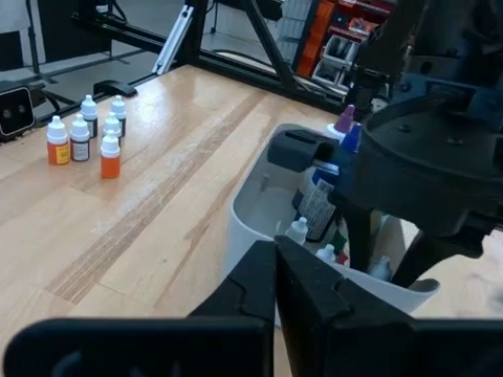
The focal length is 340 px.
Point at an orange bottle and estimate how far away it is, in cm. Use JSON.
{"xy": [58, 137], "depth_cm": 32.7}
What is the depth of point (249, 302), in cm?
6.4
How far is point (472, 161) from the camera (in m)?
0.131
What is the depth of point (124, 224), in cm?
29.6
